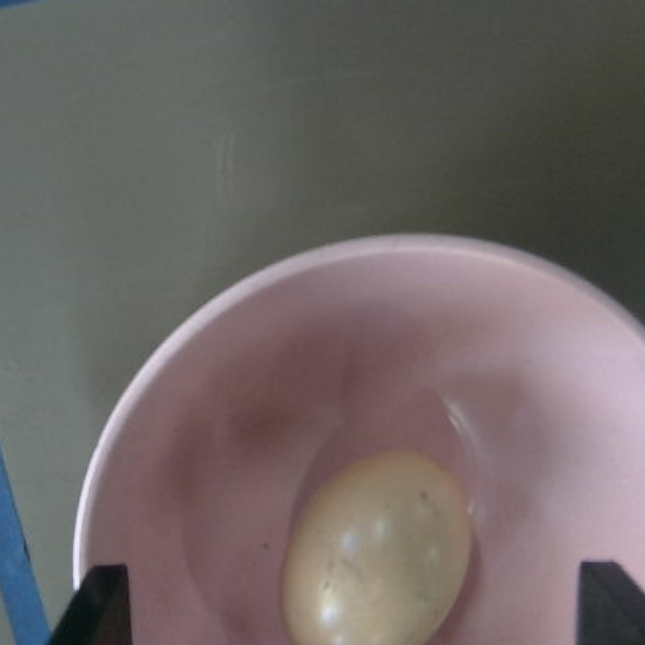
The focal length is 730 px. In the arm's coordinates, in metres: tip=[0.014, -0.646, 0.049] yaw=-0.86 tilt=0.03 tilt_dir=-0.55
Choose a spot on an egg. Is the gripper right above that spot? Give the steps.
Egg: pixel (377, 553)
Where the gripper would land: (340, 546)
Error right in the picture ≈ 0.009 m
Error up in the picture ≈ -0.001 m
Picture right, in the arm's axes = (cos(yaw), sin(yaw)) = (cos(-0.86), sin(-0.86)) = (0.652, -0.758)
Picture up, in the arm's axes = (-sin(yaw), cos(yaw)) = (0.758, 0.652)
Move = error right × picture right + error up × picture up = 0.009 × (0.652, -0.758) + (-0.001) × (0.758, 0.652) = (0.005, -0.007) m
Goal = tip + move = (0.014, -0.646) + (0.005, -0.007) = (0.019, -0.653) m
Distance to move = √(0.005² + (-0.007)²) = 0.009 m
Lined up (within 0.02 m)? 0.009 < 0.02, so yes
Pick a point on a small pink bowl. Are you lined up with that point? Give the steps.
Small pink bowl: pixel (458, 350)
Where the gripper would land: (340, 546)
Error right in the picture ≈ 0.031 m
Error up in the picture ≈ 0.046 m
Picture right, in the arm's axes = (cos(yaw), sin(yaw)) = (cos(-0.86), sin(-0.86)) = (0.652, -0.758)
Picture up, in the arm's axes = (-sin(yaw), cos(yaw)) = (0.758, 0.652)
Move = error right × picture right + error up × picture up = 0.031 × (0.652, -0.758) + 0.046 × (0.758, 0.652) = (0.055, 0.006) m
Goal = tip + move = (0.014, -0.646) + (0.055, 0.006) = (0.069, -0.640) m
Distance to move = √(0.055² + 0.006²) = 0.055 m
Lined up (within 0.02 m)? 0.055 ≥ 0.02, so no
